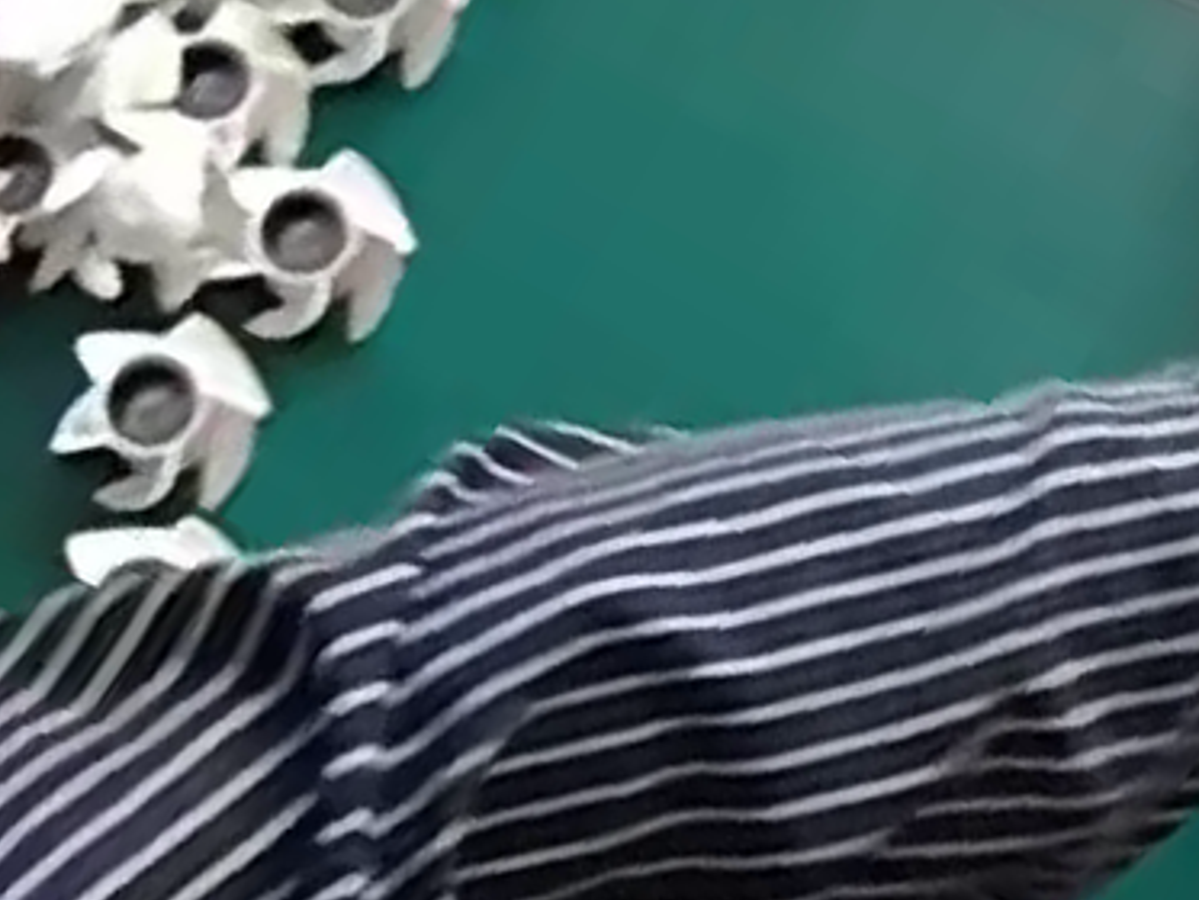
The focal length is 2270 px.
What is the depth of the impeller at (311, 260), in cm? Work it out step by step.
Edge pixels: (208, 278), (403, 278)
True size ≈ 4.6 cm
Size in pixels = 403 - 208 = 195 px
Distance = focal length · true size / size in pixels = 2270 · 4.6 / 195 = 53.5 cm
